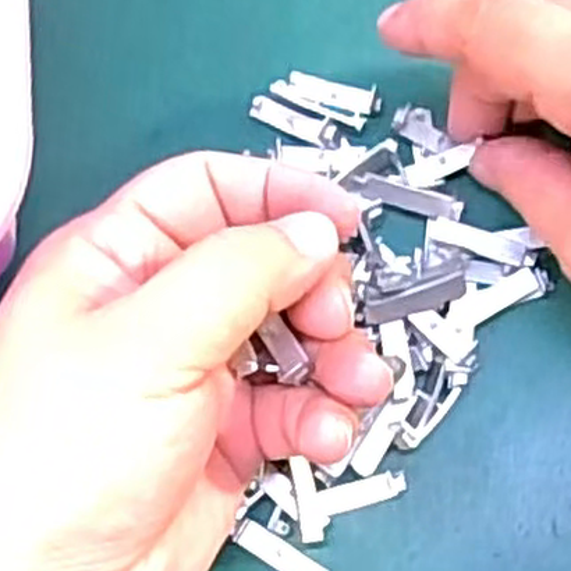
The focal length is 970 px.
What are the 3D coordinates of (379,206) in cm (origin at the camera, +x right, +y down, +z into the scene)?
(2.7, -2.2, 28.0)

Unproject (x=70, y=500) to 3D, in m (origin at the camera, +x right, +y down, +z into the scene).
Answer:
(-0.040, 0.040, 0.186)

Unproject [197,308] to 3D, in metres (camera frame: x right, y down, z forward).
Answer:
(-0.017, 0.005, 0.195)

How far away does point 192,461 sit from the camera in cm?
19.6

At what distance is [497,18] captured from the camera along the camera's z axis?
0.734 feet

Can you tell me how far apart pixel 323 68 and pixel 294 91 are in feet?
0.054

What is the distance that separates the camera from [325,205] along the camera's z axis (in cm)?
22.6

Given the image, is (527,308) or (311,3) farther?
(311,3)

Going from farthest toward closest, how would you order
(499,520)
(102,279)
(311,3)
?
(311,3), (499,520), (102,279)

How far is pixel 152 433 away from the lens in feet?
0.615

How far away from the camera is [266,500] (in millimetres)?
257

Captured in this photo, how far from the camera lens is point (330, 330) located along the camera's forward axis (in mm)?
223

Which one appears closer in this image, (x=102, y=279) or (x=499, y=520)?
(x=102, y=279)

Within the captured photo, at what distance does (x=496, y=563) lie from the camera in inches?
9.92

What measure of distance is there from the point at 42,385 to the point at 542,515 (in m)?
0.137

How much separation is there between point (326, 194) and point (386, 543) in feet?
0.317

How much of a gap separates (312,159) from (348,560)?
0.114 meters

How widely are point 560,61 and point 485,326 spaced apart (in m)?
0.083

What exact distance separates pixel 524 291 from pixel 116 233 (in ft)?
0.368

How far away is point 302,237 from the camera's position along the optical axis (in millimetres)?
214

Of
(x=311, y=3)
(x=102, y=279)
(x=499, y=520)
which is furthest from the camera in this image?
(x=311, y=3)

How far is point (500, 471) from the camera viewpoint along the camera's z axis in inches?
10.19

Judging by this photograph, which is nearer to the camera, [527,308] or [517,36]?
[517,36]
